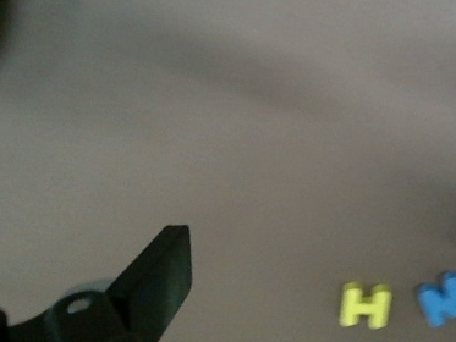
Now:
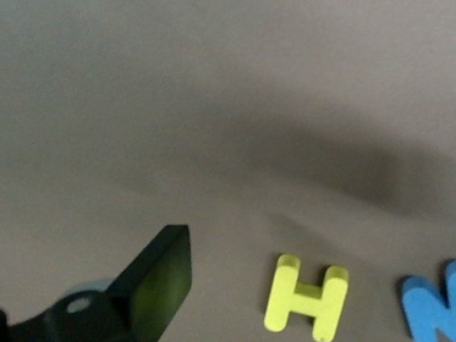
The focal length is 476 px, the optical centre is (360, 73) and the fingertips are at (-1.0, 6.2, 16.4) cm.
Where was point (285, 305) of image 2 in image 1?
[351, 311]
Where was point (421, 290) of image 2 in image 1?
[429, 291]
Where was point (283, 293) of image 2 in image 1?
[349, 304]
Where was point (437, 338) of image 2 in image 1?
[441, 317]
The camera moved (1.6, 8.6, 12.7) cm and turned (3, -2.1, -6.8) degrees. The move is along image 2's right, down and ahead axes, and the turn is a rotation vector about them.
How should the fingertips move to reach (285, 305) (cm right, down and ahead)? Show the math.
Same point in image 1: (351, 311)
Lens distortion: small
Without the rotation = (351, 311) rotated by (-3, 2.1, 6.8) degrees = (338, 341)
Parallax in x = 338 - 285 = 53 px
Pixels from centre = 338 - 360 = -22 px
Depth = (focal length × move right - pixels from centre × move ahead) / parallax = (476 × 1.6 - (-22) × 12.7) / 53 = (761.6 - (-279.4)) / 53 = 1041 / 53 = 19.6 cm
Right of the camera = (x - centre x) × depth / focal length = (285 - 360) × 19.6 / 476 = -3.1 cm
Down from the camera = (y - centre y) × depth / focal length = (305 - 73) × 19.6 / 476 = 9.6 cm
Offset = (right, down, depth) - fingertips = (-3.1, 9.6, 19.6) - (-1.0, 6.2, 16.4) = (-2.1, 3.4, 3.2) cm
If I closed now, would that point be between the fingertips? no
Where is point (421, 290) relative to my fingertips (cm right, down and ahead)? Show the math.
Same point in image 1: (429, 291)
Lens distortion: small
Without the rotation = (429, 291) rotated by (-3, 2.1, 6.8) degrees = (420, 331)
Parallax in y = 331 - 290 = 41 px
Pixels from centre = 331 - 73 = 258 px
Depth = (focal length × move down - pixels from centre × move ahead) / parallax = (476 × 8.6 - 258 × 12.7) / 41 = (4093.6 - 3276.6) / 41 = 817 / 41 = 19.9 cm
Right of the camera = (x - centre x) × depth / focal length = (421 - 360) × 19.9 / 476 = 2.6 cm
Down from the camera = (y - centre y) × depth / focal length = (290 - 73) × 19.9 / 476 = 9.1 cm
Offset = (right, down, depth) - fingertips = (2.6, 9.1, 19.9) - (-1.0, 6.2, 16.4) = (3.6, 2.9, 3.5) cm
If I closed now, would that point be between the fingertips? no
